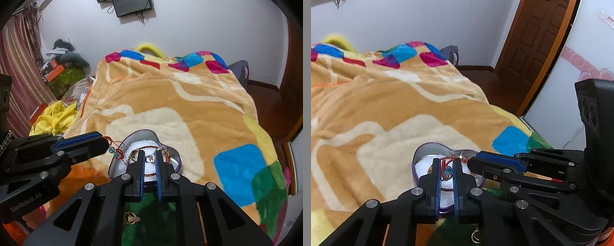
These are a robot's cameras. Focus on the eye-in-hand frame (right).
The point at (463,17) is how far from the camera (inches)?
52.5 inches.
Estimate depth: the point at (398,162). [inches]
Roughly 7.6 inches from the viewpoint.
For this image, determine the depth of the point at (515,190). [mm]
91 millimetres, roughly.
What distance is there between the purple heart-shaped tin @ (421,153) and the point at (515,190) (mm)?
Close to 138 millimetres.
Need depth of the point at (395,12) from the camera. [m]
Somewhere near 0.926 metres.
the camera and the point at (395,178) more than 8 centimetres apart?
yes
